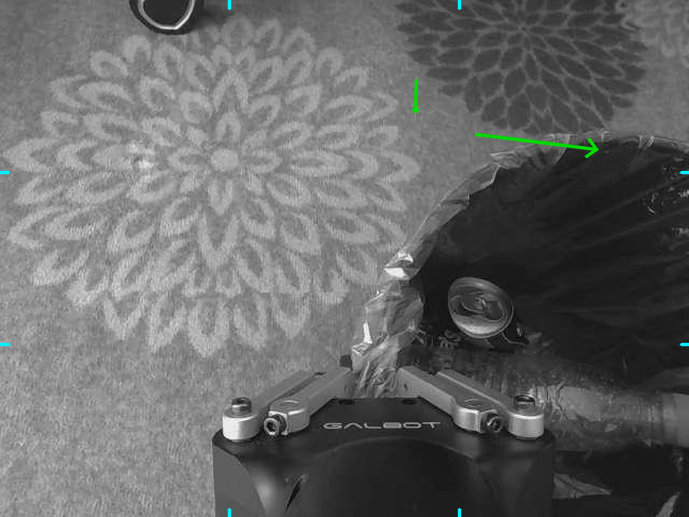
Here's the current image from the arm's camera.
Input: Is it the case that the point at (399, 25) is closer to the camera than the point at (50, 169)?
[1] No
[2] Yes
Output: 1
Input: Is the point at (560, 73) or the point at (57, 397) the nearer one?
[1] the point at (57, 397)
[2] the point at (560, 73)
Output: 1
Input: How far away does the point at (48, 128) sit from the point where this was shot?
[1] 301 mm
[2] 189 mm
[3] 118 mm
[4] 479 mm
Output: 4
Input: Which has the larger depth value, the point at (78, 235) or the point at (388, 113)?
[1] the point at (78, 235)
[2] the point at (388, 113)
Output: 2
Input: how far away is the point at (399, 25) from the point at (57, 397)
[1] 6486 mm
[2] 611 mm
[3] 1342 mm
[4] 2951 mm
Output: 2
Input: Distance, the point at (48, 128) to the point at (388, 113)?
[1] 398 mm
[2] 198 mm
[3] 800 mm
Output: 1
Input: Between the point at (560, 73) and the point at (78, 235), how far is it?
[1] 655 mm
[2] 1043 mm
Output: 1
